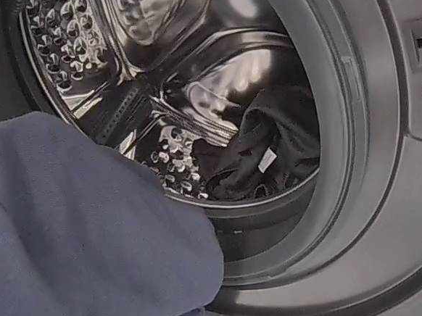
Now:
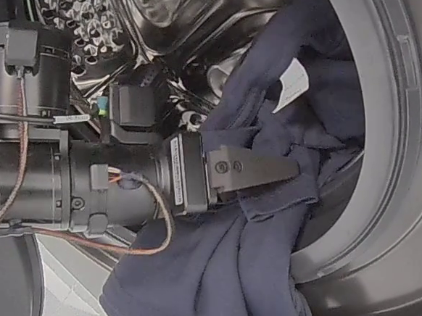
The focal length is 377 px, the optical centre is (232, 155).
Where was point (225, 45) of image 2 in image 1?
[204, 62]
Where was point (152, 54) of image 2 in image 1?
[135, 71]
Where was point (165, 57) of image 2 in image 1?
[147, 74]
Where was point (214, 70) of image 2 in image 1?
[193, 86]
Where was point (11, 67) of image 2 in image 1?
moved
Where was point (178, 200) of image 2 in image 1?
moved
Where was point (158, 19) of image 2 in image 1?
[141, 37]
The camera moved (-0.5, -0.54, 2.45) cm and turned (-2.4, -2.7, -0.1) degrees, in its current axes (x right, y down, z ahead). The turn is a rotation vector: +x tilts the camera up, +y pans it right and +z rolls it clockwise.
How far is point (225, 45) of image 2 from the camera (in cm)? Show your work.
In image 1: (204, 62)
Lens distortion: small
With the camera's turn undone = (204, 62) rotated by (2.4, 2.7, 0.1) degrees = (222, 45)
Disparity in x = 222 - 225 = -3 px, too small to triangulate
Depth by eye ≈ 49.8 cm
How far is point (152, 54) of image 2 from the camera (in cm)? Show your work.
In image 1: (135, 71)
Lens distortion: small
With the camera's turn undone = (135, 71) rotated by (2.4, 2.7, 0.1) degrees = (153, 55)
Disparity in x = 153 - 152 = 1 px, too small to triangulate
Depth by eye ≈ 55.9 cm
